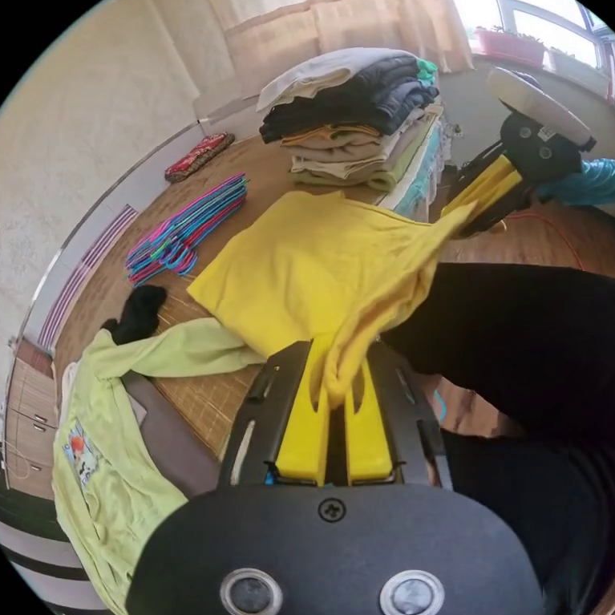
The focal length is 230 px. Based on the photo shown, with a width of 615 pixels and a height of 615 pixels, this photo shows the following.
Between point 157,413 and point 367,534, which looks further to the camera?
point 157,413

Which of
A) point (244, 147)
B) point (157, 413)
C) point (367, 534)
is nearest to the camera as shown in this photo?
point (367, 534)

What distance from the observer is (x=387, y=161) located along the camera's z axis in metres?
0.44

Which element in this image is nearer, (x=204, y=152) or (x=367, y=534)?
(x=367, y=534)

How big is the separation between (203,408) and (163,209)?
140.3 centimetres

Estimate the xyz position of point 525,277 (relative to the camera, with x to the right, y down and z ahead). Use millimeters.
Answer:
(242, -42, 178)

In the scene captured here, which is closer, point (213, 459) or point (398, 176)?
point (213, 459)

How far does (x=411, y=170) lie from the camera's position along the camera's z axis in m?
0.53

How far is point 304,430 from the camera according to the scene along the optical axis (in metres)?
0.07

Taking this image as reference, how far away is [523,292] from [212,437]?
1.408ft

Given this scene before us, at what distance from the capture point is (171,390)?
0.35m

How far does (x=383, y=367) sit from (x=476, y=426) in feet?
2.55

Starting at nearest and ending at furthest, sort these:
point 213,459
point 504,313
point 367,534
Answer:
point 367,534 → point 504,313 → point 213,459

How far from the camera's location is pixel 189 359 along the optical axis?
0.34m

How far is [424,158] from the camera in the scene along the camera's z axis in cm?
57.5

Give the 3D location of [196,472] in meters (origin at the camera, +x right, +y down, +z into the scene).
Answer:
(-0.152, 0.204, 0.227)

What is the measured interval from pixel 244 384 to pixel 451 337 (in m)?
0.28

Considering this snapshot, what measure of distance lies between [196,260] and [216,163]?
1240 millimetres

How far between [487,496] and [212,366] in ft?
1.27

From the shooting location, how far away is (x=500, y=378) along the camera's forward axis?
182 millimetres

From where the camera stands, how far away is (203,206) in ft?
1.83

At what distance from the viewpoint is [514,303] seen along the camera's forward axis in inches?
6.90

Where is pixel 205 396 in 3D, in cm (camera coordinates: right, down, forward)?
(-15.9, 13.0, 31.3)
